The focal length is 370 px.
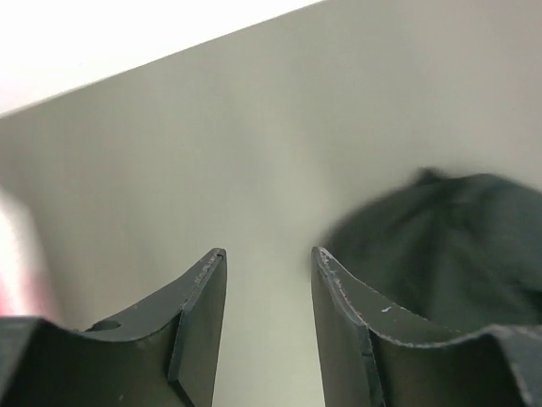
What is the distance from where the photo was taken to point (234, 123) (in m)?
0.393

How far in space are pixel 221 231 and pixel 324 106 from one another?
172 millimetres

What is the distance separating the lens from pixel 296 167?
1.276 ft

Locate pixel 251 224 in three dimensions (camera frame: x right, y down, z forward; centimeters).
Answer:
(-2.1, 2.2, 38.0)

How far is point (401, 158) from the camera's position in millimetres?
393

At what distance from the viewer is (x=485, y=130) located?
40.0 centimetres

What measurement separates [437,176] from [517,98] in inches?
5.07

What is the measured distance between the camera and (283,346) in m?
0.366

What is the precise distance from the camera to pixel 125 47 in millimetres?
370

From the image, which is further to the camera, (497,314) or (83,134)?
(83,134)

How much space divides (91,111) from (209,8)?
0.165 metres

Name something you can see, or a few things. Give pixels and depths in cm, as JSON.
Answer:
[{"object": "black t-shirt", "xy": [468, 237], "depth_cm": 36.2}]

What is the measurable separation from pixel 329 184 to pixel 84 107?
27.6 cm

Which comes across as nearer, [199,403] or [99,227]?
[199,403]

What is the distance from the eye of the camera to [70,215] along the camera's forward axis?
14.89 inches

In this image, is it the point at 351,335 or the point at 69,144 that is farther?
the point at 69,144

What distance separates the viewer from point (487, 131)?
0.400 m

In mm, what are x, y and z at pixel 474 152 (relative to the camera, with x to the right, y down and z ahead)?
(218, -55, 396)
